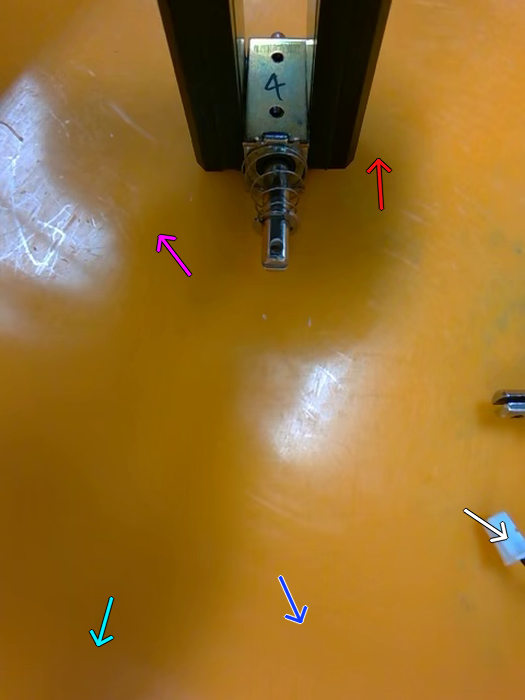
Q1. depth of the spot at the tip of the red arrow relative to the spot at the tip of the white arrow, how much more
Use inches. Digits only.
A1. 1.1

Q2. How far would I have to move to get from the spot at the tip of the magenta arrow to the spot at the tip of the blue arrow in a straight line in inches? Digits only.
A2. 3.2

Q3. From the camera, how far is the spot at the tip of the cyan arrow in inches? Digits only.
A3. 2.8

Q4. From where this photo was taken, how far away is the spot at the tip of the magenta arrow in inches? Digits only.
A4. 3.7

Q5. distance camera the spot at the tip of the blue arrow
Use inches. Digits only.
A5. 3.0

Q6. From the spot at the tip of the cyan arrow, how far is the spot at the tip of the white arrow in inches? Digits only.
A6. 2.9

